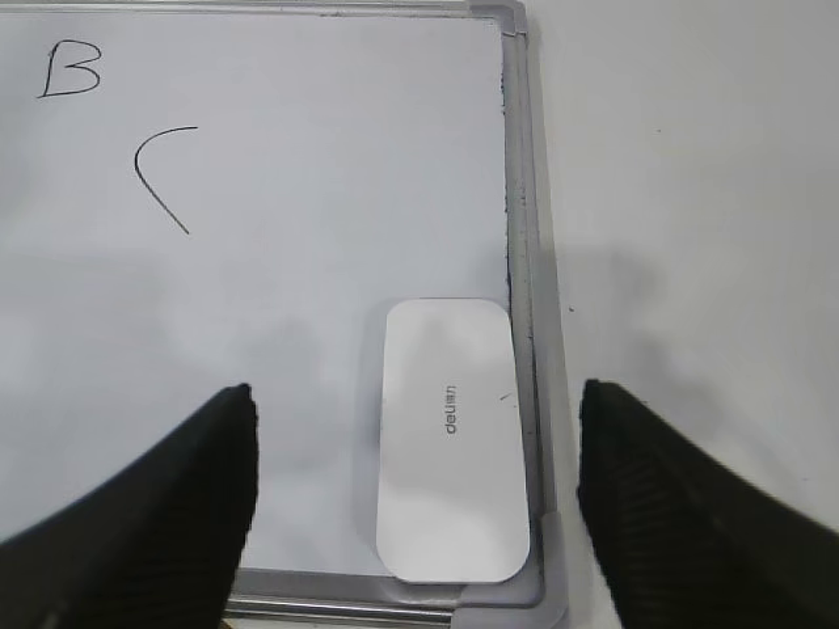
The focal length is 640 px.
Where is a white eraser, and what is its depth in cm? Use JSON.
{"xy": [452, 524], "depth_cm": 25.5}
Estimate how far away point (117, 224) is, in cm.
38.5
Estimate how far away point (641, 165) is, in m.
0.414
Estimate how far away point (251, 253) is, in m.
0.372
